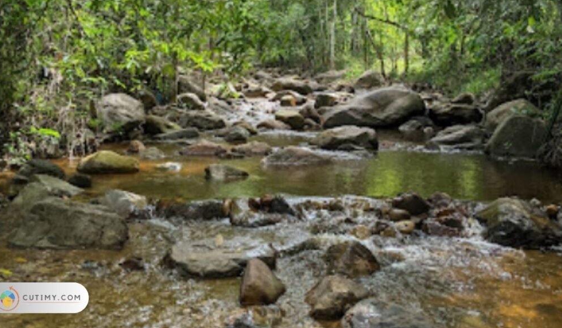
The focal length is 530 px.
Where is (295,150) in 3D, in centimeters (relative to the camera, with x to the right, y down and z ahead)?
(27, -26, 1013)

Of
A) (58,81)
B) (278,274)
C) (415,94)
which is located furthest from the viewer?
(415,94)

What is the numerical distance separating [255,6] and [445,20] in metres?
1.41

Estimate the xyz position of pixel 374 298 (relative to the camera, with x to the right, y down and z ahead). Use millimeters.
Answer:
(713, 1026, 4055)

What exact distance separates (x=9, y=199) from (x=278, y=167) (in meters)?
4.44

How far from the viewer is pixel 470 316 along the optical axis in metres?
3.94

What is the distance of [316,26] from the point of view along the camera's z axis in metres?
30.6

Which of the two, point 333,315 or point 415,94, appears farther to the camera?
point 415,94

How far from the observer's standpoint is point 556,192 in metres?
7.69

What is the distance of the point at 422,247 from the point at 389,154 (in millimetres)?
5704

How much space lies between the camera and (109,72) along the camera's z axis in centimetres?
1270

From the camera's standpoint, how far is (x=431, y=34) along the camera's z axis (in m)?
6.92

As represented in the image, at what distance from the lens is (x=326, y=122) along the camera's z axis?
1469cm

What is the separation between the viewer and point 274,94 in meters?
22.3

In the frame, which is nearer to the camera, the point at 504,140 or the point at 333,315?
the point at 333,315

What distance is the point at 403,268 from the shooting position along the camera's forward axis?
495cm

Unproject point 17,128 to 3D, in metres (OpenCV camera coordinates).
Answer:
(-4.17, -0.56, 8.40)

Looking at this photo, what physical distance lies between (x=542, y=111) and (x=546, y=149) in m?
0.91

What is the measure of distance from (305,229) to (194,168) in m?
3.86

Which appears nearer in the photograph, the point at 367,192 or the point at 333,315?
the point at 333,315

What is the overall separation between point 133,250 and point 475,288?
319 centimetres

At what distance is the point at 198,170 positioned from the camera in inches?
365

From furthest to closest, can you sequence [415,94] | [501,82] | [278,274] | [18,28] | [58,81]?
[415,94] > [501,82] > [58,81] > [18,28] > [278,274]
